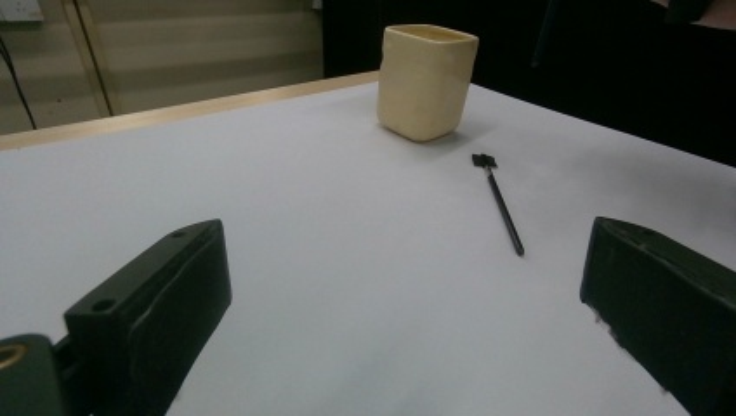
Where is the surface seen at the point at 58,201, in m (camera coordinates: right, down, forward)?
(-0.234, -0.004, 0.282)

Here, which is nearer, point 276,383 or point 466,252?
point 276,383

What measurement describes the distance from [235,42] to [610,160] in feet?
4.83

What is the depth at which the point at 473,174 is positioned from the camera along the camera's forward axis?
37.9 centimetres

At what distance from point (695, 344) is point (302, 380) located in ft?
0.53

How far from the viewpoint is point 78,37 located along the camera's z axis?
45.46 inches

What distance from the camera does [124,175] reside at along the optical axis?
32.0 centimetres

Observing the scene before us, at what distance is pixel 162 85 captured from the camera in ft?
4.57

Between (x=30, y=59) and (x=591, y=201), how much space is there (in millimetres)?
1482

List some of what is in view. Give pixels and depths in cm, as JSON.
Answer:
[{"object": "cup", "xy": [426, 80], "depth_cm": 38.2}]

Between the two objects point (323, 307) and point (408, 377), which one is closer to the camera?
point (408, 377)

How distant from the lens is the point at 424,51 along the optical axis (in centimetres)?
36.9

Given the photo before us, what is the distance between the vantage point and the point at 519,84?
914 millimetres

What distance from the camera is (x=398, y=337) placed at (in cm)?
21.2

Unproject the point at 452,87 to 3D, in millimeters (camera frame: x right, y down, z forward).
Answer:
(91, -128, 398)

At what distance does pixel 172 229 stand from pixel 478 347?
0.720ft

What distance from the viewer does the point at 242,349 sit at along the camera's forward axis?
196 millimetres

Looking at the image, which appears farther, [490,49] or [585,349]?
[490,49]
